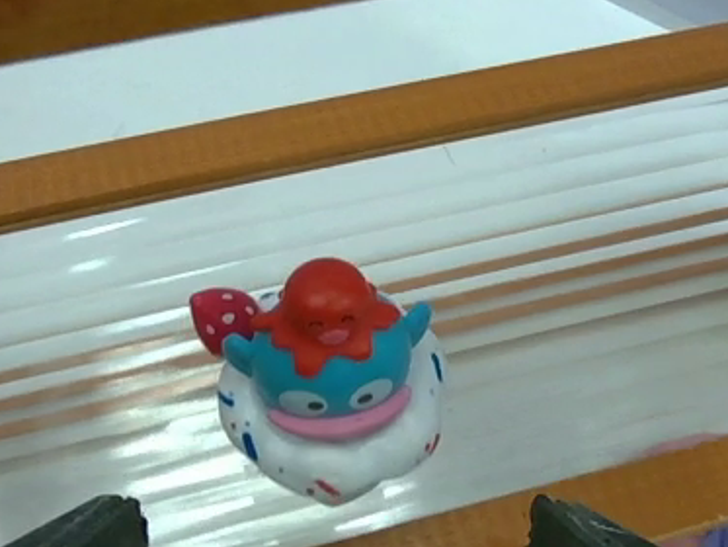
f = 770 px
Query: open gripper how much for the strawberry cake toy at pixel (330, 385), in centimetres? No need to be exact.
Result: 4
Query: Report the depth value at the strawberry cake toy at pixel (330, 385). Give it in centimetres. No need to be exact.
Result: 12
